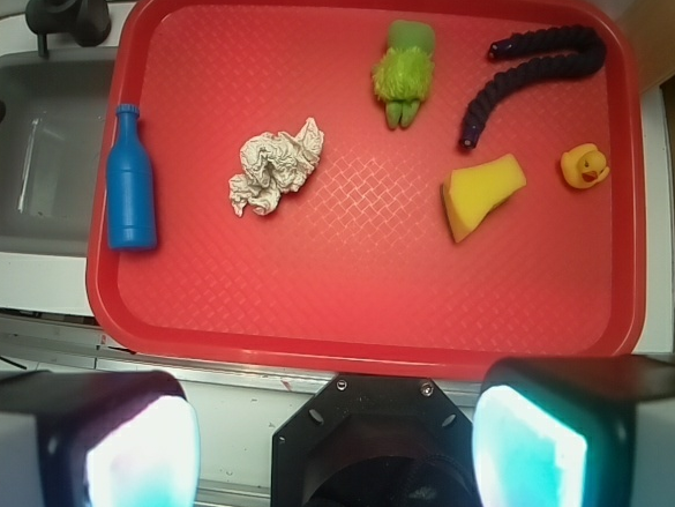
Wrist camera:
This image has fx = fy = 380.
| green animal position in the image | [404, 72] |
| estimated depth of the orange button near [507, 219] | Not in frame. |
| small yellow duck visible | YES. |
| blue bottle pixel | [130, 192] |
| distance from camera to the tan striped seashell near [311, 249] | Not visible. |
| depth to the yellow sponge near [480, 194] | 266 millimeters. |
